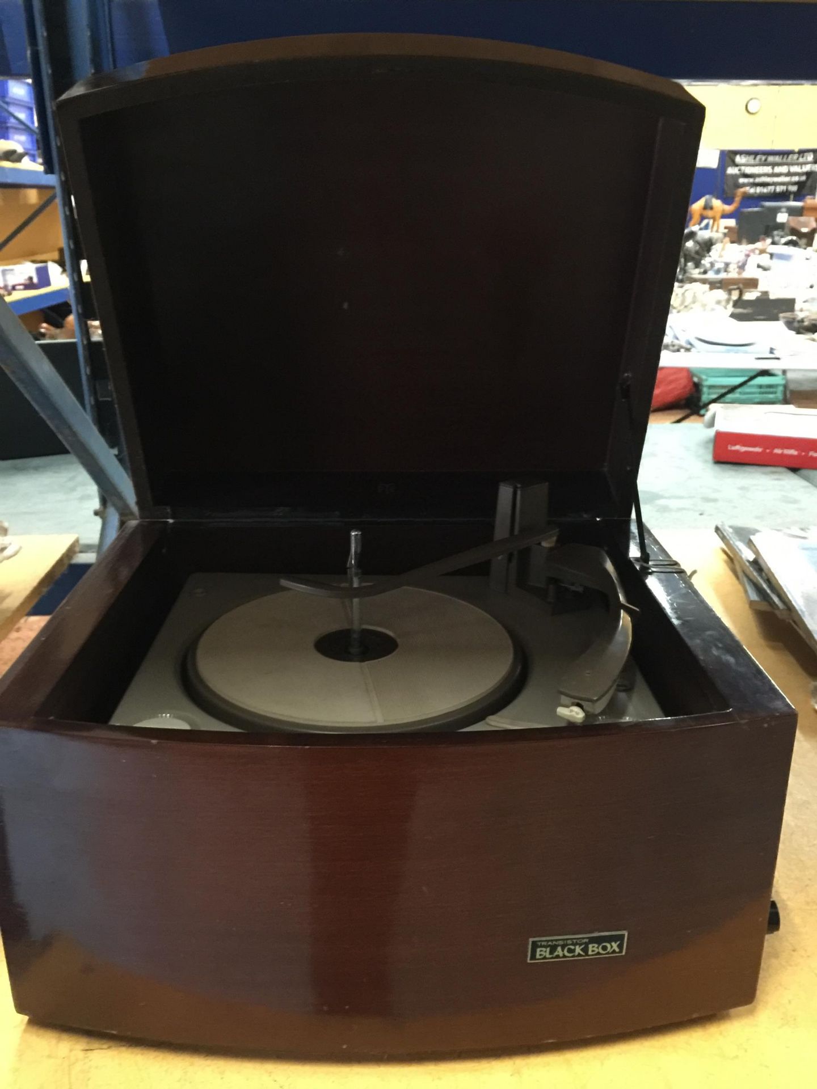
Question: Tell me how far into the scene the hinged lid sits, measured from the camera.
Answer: 90.7 cm

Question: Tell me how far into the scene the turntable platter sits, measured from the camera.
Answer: 81.0 cm

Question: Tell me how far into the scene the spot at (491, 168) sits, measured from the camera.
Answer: 86.5 cm

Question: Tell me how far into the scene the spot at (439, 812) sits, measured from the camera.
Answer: 65.3 cm

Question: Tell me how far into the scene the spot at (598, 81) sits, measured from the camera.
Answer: 72.6 cm

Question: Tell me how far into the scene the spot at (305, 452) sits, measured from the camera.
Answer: 98.7 cm

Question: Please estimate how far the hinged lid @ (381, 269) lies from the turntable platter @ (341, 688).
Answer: 29.7 cm

